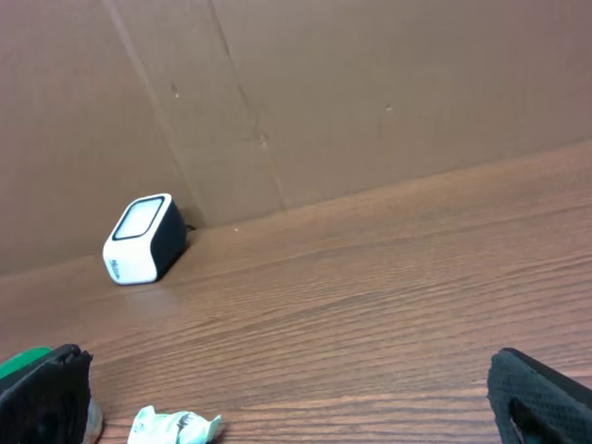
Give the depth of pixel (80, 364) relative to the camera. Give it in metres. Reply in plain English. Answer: The z-distance from the camera to pixel (80, 364) is 0.093 metres.
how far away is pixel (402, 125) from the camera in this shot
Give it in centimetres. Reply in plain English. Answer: From where the picture was taken, pixel (402, 125) is about 57.9 centimetres away.
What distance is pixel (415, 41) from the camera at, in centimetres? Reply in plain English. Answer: Pixel (415, 41) sits 52.4 centimetres from the camera.
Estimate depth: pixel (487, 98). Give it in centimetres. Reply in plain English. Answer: Pixel (487, 98) appears at a camera distance of 54.5 centimetres.
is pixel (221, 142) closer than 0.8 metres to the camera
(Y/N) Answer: Y
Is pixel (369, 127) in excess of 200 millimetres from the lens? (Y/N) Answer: Y
